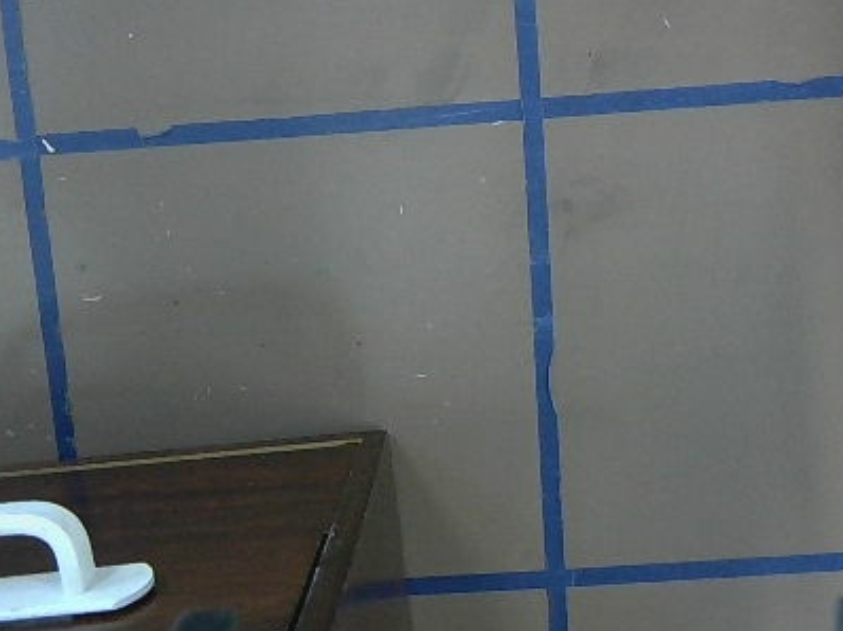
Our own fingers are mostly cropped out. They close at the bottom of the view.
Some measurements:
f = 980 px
1. If the hand keeps moving straight where it points, how far until the fingertips are level with the handle at pixel (81, 587)?
A. 165 millimeters
B. 85 millimeters
A.
2. I need to line up with the handle at pixel (81, 587). How far sideways?
A. left: 140 millimeters
B. right: 140 millimeters
A.
